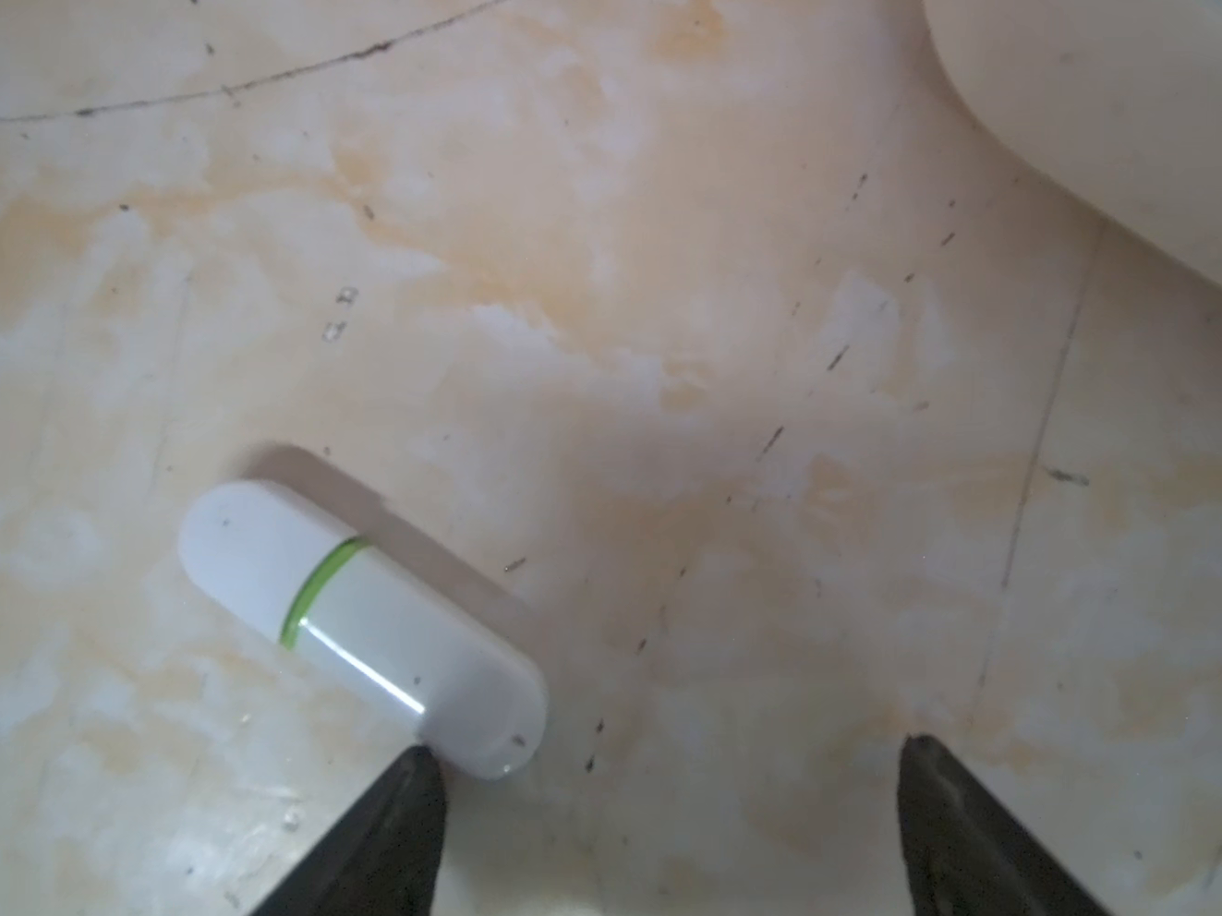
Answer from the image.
Report the longest visible dimension of the white usb drive. Give it in centimetres.

6.3 cm

Estimate the white usb drive's real width, not how big it looks in the image. Give it in centimetres.

1.8 cm

Estimate the distance from the camera to the white usb drive. Give it in centimetres.

9.3 cm

Along the viewing direction, how far away is the desk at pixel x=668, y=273? Give it in centimetres.

10.3 cm

